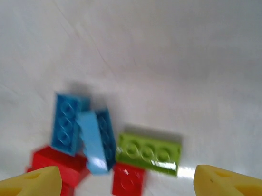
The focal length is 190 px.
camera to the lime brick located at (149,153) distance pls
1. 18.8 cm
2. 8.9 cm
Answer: 1.
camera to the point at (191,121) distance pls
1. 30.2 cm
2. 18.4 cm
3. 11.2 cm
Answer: 2.
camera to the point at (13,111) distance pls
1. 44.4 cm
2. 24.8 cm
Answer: 2.
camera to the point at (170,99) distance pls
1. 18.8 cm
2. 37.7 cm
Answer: 1.
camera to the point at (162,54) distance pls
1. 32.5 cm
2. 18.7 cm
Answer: 2.
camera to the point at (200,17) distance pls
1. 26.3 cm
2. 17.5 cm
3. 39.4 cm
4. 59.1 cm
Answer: 2.
